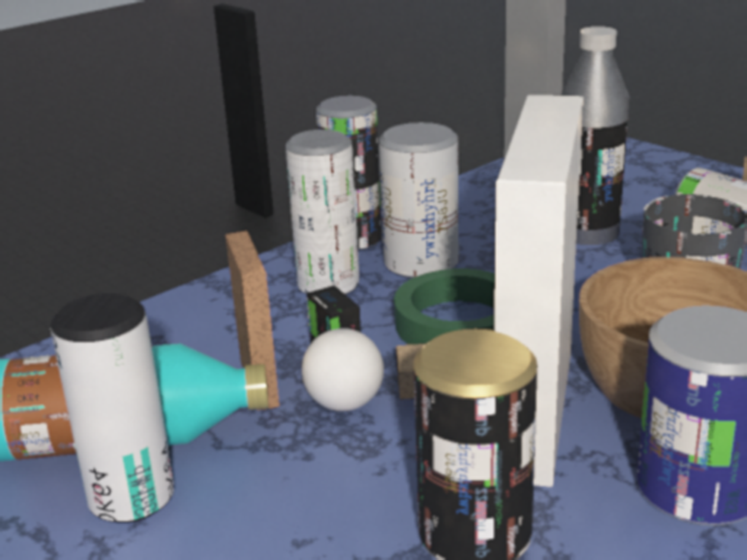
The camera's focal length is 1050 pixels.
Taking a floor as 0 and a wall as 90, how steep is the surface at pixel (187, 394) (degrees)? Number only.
64

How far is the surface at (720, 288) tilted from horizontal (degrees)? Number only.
86

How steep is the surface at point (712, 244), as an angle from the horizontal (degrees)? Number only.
89

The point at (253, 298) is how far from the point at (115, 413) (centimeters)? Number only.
14

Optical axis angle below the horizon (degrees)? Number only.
27

